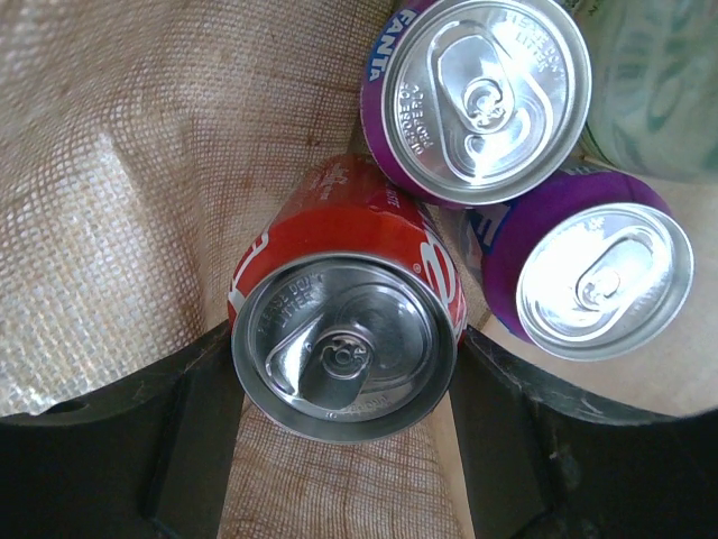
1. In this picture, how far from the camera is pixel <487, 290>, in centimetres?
15.0 cm or so.
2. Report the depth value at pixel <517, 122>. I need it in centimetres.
The camera is 11.5 cm from pixel <517, 122>.
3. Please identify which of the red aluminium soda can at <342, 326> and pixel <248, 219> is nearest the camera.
The nearer one is the red aluminium soda can at <342, 326>.
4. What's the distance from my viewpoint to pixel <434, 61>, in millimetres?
The depth is 109 mm.
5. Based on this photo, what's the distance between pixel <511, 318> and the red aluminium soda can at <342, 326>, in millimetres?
Somewhere around 68 mm.
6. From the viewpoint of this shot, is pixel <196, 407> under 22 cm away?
Yes
